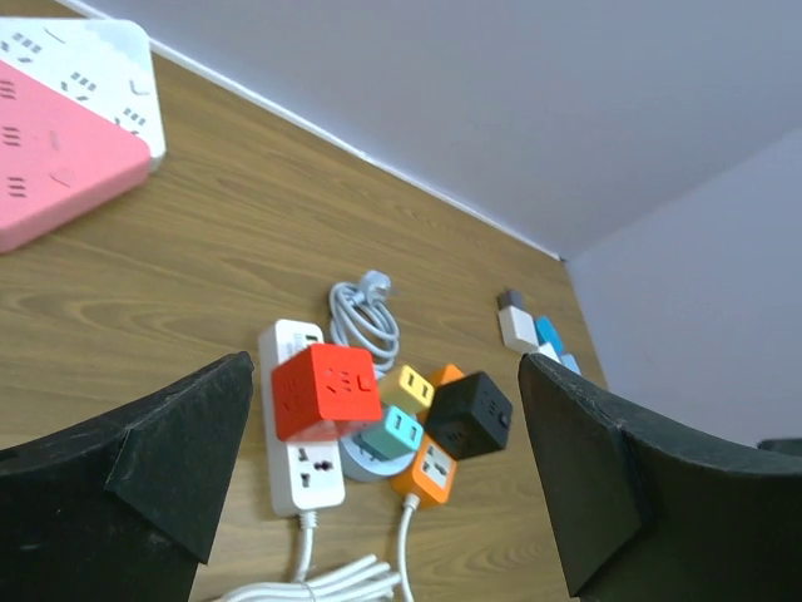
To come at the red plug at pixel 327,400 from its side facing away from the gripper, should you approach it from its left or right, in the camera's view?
left
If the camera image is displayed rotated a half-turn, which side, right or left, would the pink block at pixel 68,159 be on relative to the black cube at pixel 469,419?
right
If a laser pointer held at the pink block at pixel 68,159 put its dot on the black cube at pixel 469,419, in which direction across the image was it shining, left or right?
right
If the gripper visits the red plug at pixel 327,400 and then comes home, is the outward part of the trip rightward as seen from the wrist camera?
no
